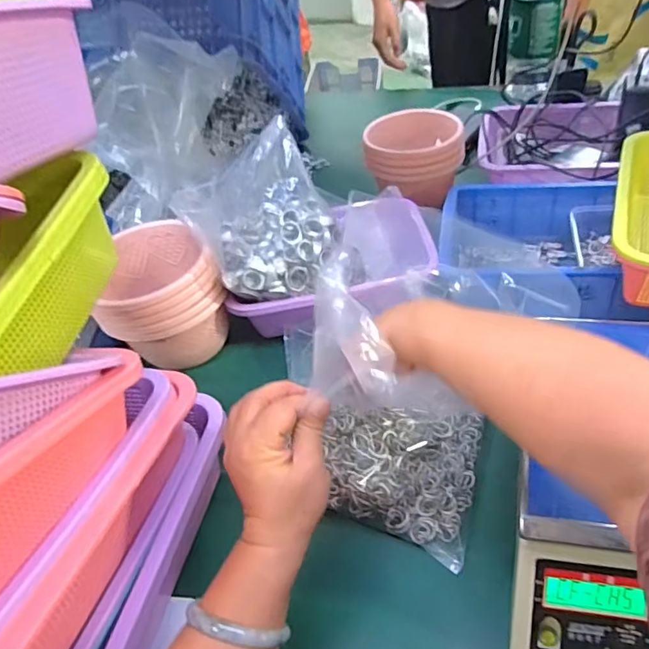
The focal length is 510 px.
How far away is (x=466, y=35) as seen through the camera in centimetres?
124.5

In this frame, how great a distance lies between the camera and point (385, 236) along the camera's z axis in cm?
71.9

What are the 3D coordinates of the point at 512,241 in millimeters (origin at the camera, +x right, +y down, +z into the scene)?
(268, -116, 718)

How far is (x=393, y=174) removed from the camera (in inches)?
31.15

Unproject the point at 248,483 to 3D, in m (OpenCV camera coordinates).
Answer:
(-0.048, 0.103, 0.330)

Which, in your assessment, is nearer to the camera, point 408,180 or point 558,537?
point 558,537

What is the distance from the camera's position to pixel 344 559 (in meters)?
0.438

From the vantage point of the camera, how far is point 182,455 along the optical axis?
0.454 metres

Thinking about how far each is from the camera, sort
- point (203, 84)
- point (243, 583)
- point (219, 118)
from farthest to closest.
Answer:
point (219, 118) > point (203, 84) > point (243, 583)

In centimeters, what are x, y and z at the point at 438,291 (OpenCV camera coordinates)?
(12.3, -3.4, 54.5)

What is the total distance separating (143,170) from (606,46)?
193.2cm

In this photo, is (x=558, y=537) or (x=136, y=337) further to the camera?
(x=136, y=337)

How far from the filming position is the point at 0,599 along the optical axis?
28.3 centimetres

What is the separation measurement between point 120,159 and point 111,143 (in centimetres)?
1.8

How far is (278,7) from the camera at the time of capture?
90.7 cm

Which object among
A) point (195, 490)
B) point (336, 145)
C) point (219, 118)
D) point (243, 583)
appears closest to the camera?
point (243, 583)

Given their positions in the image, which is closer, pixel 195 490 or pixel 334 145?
pixel 195 490

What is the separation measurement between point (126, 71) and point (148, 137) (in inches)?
3.08

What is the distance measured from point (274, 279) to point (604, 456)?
0.435 meters

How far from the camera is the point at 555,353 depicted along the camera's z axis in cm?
25.6

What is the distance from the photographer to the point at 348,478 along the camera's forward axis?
458 mm

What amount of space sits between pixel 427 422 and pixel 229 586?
0.819 ft

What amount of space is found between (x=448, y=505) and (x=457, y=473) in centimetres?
3.2
